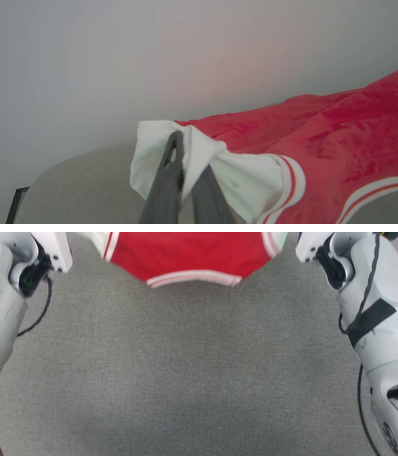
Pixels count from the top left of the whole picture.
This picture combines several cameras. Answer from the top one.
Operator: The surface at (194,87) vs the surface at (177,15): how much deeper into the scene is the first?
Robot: 8.9 cm
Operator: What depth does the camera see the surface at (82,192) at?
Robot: 30.9 cm
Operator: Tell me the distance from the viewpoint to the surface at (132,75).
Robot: 35.5 cm
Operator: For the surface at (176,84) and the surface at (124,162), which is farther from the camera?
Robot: the surface at (176,84)
